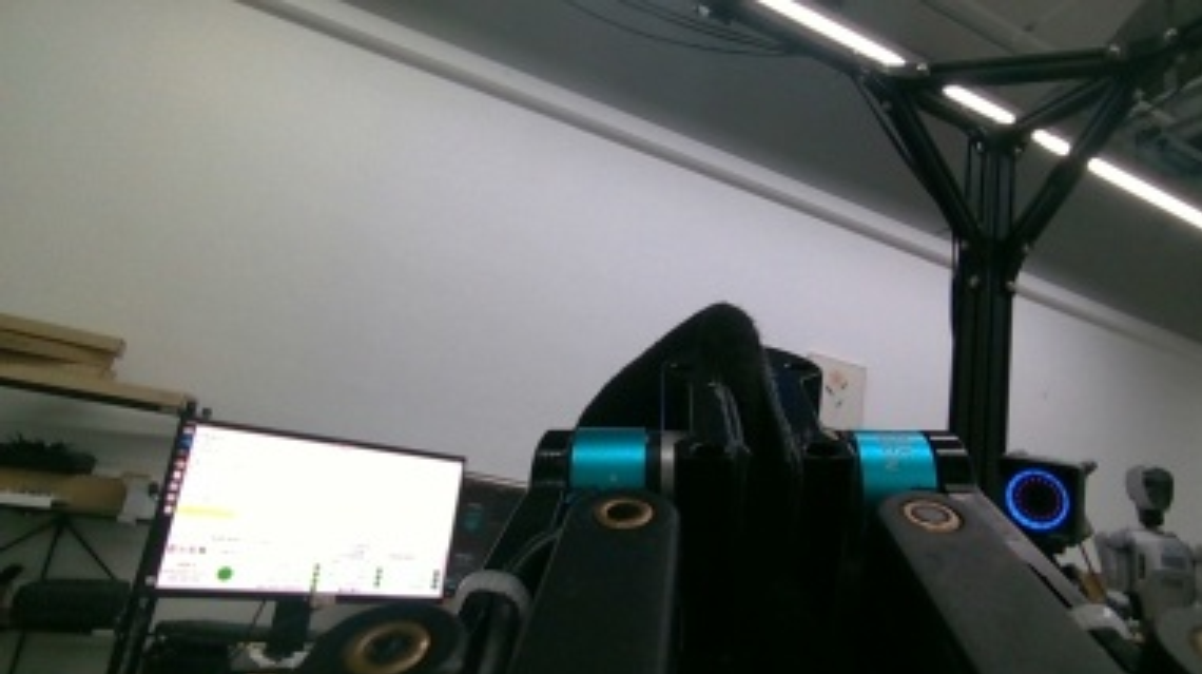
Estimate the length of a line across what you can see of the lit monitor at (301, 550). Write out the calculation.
Real size ≈ 47.8 cm
Endpoints: (289, 642), (318, 438)
Size in the image = √((318 - 289)² + (642 - 438)²) = 206 px
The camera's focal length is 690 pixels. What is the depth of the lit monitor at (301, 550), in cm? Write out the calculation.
Distance from the camera = focal length · real size / size in the image = 690 · 47.8 / 206 = 160.1 cm
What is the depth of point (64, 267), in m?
2.558
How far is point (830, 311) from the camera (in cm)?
398.4
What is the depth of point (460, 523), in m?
1.782
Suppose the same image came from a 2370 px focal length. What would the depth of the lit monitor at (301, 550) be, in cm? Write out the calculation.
Distance from the camera = focal length · real size / size in the image = 2370 · 47.8 / 206 = 549.9 cm
